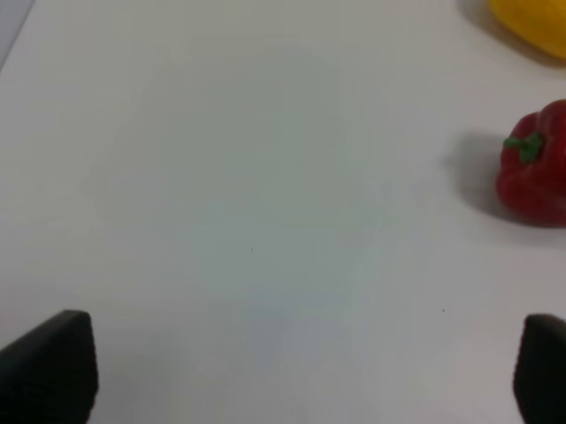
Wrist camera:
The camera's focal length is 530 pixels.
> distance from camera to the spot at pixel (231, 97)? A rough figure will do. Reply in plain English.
The range from the camera to the spot at pixel (231, 97) is 40 cm.
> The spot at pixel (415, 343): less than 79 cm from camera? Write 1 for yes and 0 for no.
1
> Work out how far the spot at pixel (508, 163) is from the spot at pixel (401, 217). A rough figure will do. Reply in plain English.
The distance from the spot at pixel (508, 163) to the spot at pixel (401, 217) is 8 cm.
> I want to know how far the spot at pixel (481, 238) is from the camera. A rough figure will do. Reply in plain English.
Measured from the camera, the spot at pixel (481, 238) is 37 cm away.
